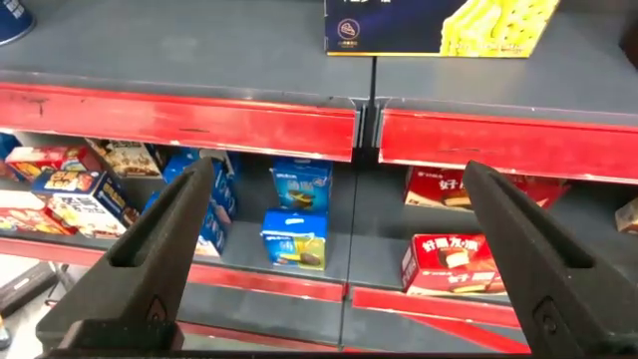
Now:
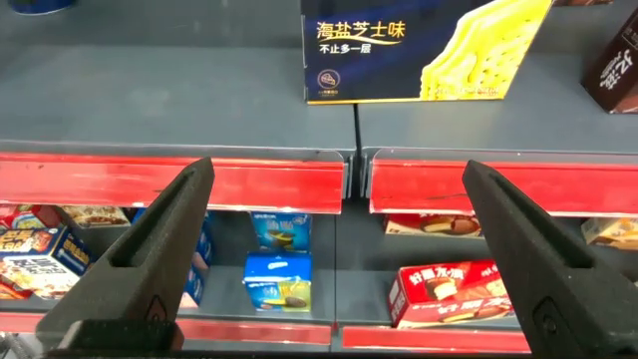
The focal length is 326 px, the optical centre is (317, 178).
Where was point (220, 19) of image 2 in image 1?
out of view
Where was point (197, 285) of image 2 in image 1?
[220, 236]
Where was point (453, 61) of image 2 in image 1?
[476, 13]
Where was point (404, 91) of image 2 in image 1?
[424, 45]
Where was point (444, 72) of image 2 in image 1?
[466, 25]
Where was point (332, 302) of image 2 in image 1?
[345, 262]
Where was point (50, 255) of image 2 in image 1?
[91, 195]
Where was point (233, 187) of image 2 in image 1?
[250, 130]
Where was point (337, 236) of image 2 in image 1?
[356, 201]
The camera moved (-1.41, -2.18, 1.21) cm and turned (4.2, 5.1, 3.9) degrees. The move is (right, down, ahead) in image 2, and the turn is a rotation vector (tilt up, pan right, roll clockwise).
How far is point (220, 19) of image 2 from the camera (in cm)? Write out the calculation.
Same point in image 1: out of view, so can't triangulate
Depth by eye ≈ 35.8 cm
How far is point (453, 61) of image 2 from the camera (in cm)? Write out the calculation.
Same point in image 1: (476, 13)
Lens distortion: small
Corrected for the turn = (476, 13) rotated by (-4.2, -5.1, -3.9) degrees = (427, 39)
Disparity in x = 427 - 453 = -26 px
Pixels from centre = 427 - 317 = 110 px
Depth = (focal length * move right - pixels from centre * move ahead) / disparity = (326 * (-1.41) - 110 * 1.21) / (-26) = (-459.66 - 133.1) / (-26) = -592.76 / (-26) = 22.8 cm
